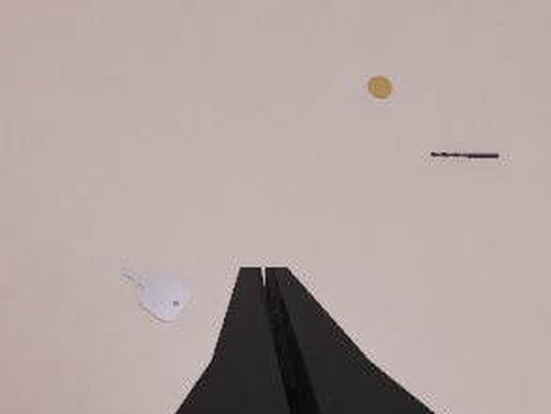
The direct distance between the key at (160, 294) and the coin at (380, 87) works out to 24.0 cm.
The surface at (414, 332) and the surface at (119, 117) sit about 25.7 cm from each other.
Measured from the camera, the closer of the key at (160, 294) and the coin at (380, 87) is the key.
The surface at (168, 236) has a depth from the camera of 41.1 cm.
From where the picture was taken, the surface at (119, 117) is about 43.5 cm away.
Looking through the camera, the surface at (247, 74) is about 47.3 cm away.
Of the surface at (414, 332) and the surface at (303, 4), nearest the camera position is the surface at (414, 332).
